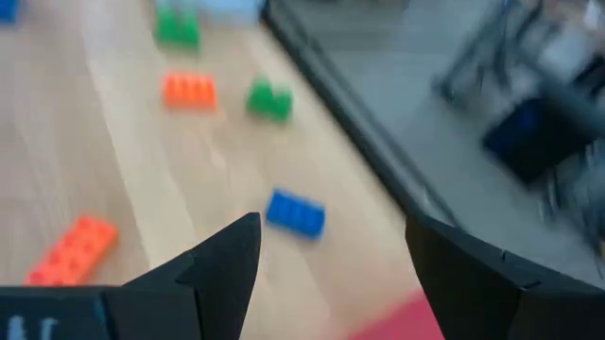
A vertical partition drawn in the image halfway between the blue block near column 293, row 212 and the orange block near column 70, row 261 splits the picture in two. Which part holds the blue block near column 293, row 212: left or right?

right

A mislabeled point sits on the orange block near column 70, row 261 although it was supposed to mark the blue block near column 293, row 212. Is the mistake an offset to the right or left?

left

